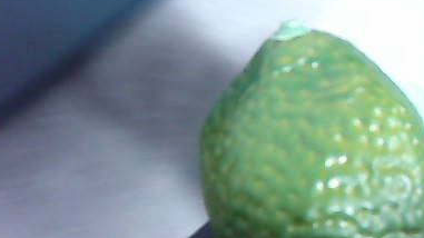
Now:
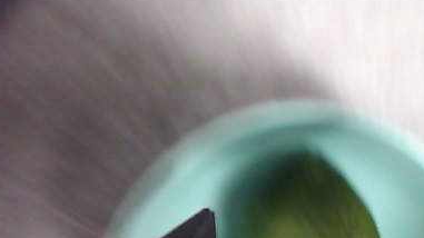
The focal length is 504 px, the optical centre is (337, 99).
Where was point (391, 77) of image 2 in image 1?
out of view
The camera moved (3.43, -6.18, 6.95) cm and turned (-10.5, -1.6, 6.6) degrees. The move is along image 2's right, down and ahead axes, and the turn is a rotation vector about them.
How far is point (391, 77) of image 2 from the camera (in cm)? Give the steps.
Match in image 1: out of view, so can't triangulate
Depth by eye ≈ 22.6 cm
